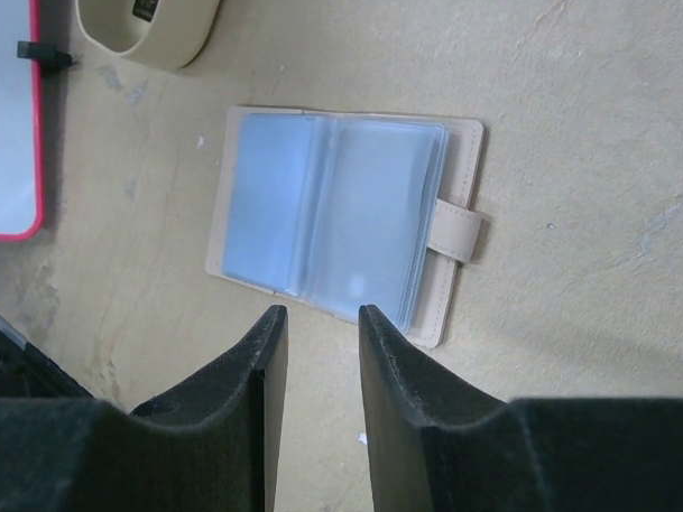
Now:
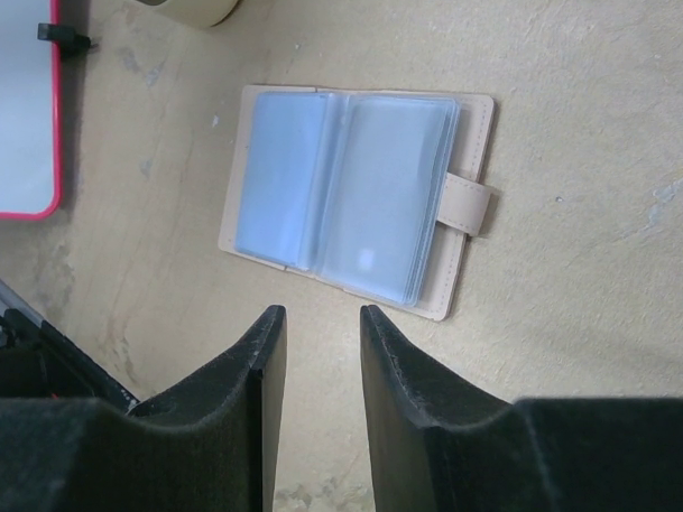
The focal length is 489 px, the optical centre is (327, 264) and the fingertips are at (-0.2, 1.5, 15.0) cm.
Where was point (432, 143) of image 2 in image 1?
[421, 169]
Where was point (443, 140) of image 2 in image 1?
[432, 166]
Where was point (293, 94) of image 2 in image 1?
[279, 116]
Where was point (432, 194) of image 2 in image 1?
[422, 220]
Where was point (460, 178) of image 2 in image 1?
[451, 204]
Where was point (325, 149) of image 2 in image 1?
[313, 173]
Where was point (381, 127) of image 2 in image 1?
[370, 151]
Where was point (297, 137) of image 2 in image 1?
[284, 160]
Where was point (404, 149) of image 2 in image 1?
[393, 175]
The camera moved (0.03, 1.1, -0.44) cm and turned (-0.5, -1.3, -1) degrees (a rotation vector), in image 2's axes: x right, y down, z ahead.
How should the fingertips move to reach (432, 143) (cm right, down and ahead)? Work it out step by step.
In image 1: (421, 169)
Lens distortion: small
With the camera's turn undone = (421, 169) rotated by (0.5, 1.3, 1) degrees = (434, 166)
Disparity in y = 166 - 143 = 23 px
Pixels from centre = 166 - 264 = -98 px
Depth = (focal length * move down - pixels from centre * move ahead) / disparity = (489 * 1.1 - (-98) * (-0.44)) / 23 = (537.9 - 43.12) / 23 = 494.78 / 23 = 21.5 cm
Right of the camera = (x - centre x) * depth / focal length = (432 - 327) * 21.5 / 489 = 4.6 cm
Down from the camera = (y - centre y) * depth / focal length = (143 - 264) * 21.5 / 489 = -5.3 cm
Offset = (right, down, depth) - fingertips = (4.6, -5.3, 21.5) - (-0.2, 1.5, 15.0) = (4.8, -6.8, 6.5) cm
Is that point where the fingertips would close? no
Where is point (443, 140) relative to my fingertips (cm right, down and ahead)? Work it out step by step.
In image 1: (432, 166)
Lens distortion: small
With the camera's turn undone = (432, 166) rotated by (0.5, 1.3, 1) degrees = (446, 163)
Disparity in y = 163 - 140 = 23 px
Pixels from centre = 163 - 264 = -101 px
Depth = (focal length * move down - pixels from centre * move ahead) / disparity = (489 * 1.1 - (-101) * (-0.44)) / 23 = (537.9 - 44.44) / 23 = 493.46 / 23 = 21.5 cm
Right of the camera = (x - centre x) * depth / focal length = (443 - 327) * 21.5 / 489 = 5.1 cm
Down from the camera = (y - centre y) * depth / focal length = (140 - 264) * 21.5 / 489 = -5.5 cm
Offset = (right, down, depth) - fingertips = (5.1, -5.5, 21.5) - (-0.2, 1.5, 15.0) = (5.3, -7.0, 6.5) cm
Is that point where the fingertips would close? no
